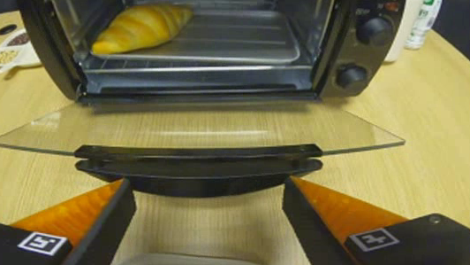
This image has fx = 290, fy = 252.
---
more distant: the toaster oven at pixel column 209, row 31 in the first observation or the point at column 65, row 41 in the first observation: toaster oven at pixel column 209, row 31 in the first observation
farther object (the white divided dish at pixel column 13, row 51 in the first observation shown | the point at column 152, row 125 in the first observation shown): white divided dish at pixel column 13, row 51 in the first observation shown
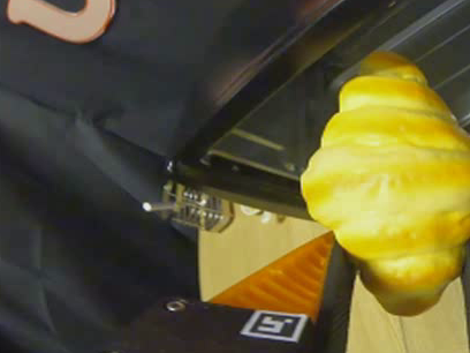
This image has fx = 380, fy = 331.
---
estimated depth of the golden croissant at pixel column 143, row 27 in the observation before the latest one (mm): 303
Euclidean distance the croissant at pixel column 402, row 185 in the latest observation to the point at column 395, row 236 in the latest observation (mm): 19
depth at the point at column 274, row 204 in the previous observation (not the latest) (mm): 266
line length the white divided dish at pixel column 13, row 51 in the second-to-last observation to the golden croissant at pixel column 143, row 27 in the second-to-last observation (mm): 367
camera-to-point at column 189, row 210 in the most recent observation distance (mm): 736
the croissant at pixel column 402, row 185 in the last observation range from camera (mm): 104
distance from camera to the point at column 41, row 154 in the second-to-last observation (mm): 285
